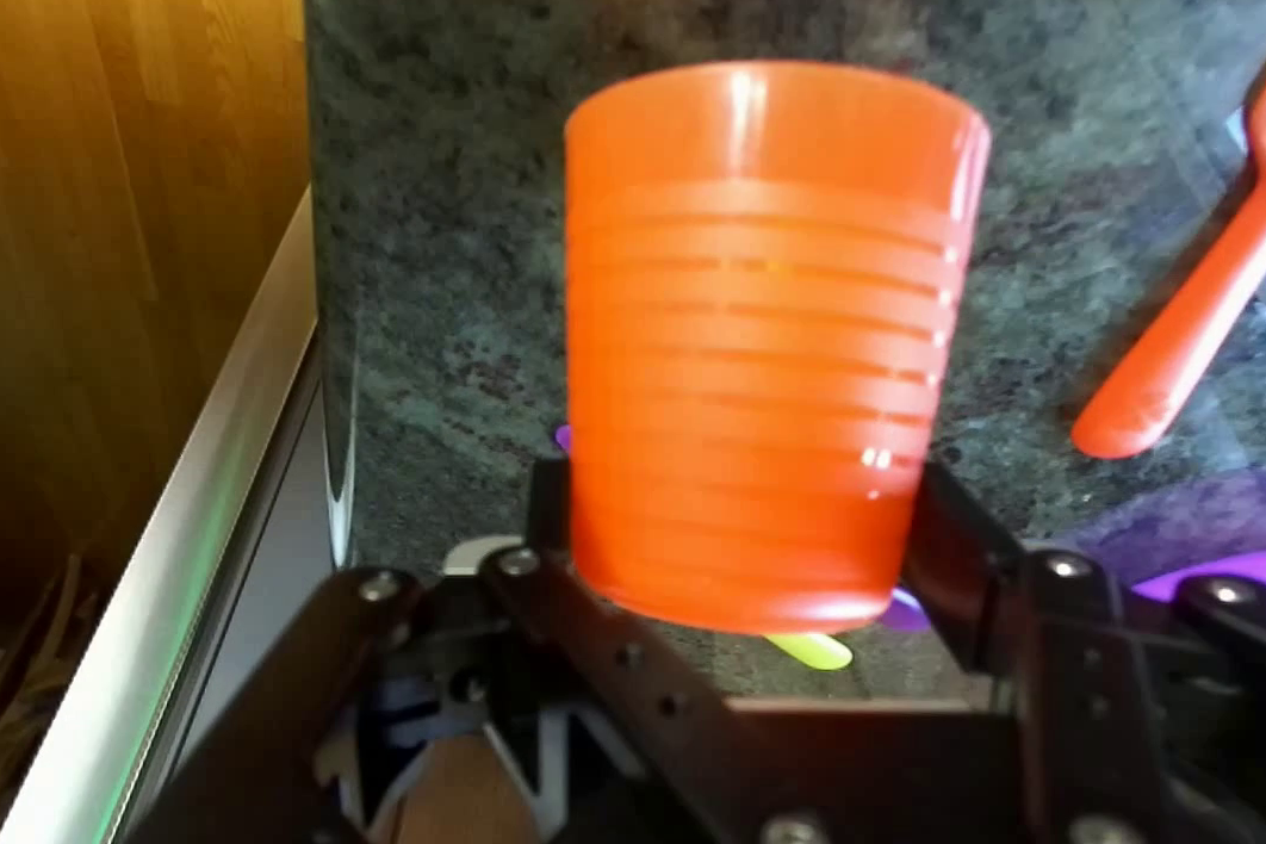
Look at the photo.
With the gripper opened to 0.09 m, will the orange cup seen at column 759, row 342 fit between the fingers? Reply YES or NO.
YES

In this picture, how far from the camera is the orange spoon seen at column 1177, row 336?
around 0.215 m

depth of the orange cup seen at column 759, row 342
around 0.127 m

